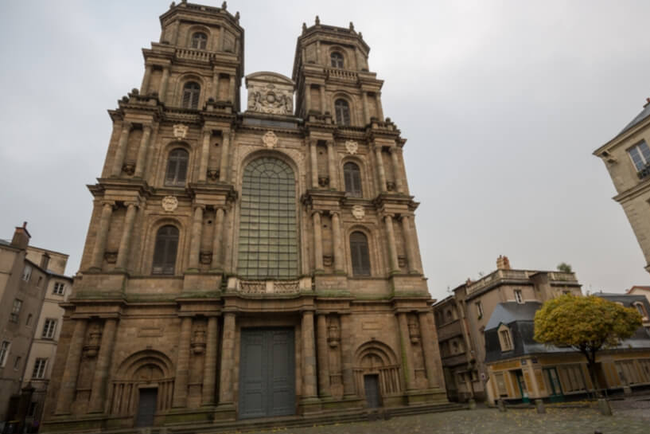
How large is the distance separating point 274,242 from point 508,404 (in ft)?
67.9

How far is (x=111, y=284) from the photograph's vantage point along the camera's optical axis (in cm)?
2107

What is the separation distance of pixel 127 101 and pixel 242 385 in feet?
67.3

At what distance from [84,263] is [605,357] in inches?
1442

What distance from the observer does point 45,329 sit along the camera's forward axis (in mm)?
33999

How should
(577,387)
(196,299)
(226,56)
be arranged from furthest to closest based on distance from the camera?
1. (226,56)
2. (577,387)
3. (196,299)

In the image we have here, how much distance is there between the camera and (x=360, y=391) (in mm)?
21562

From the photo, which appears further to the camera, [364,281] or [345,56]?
[345,56]

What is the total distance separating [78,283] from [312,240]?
13.5 m

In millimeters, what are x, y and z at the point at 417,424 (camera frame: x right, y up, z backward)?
(3984, -8939, -15397)

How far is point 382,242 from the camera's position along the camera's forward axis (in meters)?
26.3

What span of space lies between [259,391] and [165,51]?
26.1 meters

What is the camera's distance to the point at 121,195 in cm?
2333

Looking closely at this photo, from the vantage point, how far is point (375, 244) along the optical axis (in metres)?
26.3

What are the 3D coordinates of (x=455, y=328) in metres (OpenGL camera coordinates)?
(12.36, -10.54, -34.07)

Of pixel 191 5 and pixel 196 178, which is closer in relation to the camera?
pixel 196 178

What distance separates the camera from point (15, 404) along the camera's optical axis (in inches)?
1157

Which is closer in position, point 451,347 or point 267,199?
point 267,199

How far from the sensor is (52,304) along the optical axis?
34.9 metres

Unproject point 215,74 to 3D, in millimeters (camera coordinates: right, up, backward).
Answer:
(-8575, 11153, -30153)

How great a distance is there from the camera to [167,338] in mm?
20810

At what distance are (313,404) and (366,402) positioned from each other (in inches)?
156

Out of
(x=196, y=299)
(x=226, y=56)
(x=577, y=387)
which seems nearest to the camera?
(x=196, y=299)
